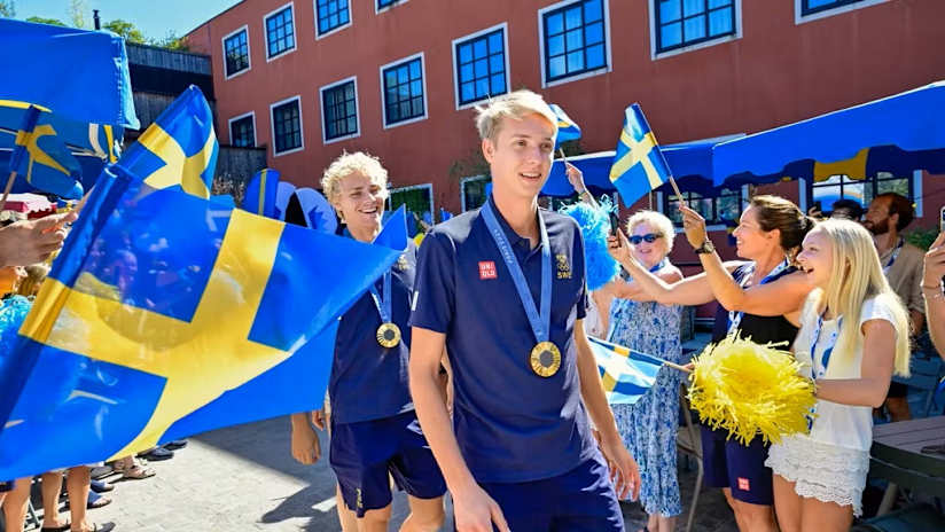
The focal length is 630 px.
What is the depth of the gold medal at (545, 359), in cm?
200.4
